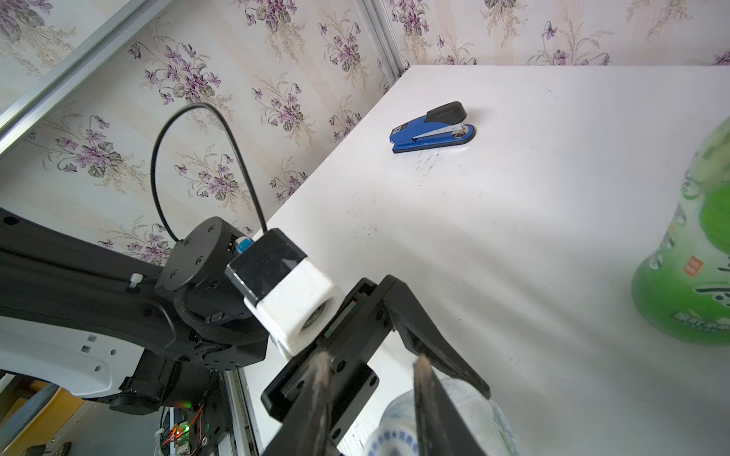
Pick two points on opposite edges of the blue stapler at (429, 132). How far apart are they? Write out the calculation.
Real size: about 14.2 cm
Endpoints: (393, 146), (464, 120)
Size in the image = sqrt((464 - 393)^2 + (146 - 120)^2) = 76 px
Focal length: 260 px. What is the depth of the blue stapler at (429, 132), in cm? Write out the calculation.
Distance from the camera = focal length * real size / size in the image = 260 * 14.2 / 76 = 48.6 cm
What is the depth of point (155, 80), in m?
0.492
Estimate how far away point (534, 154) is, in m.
0.364
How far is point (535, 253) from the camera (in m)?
0.295
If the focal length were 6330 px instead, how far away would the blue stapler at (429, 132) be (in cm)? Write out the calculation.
Distance from the camera = focal length * real size / size in the image = 6330 * 14.2 / 76 = 1182.7 cm
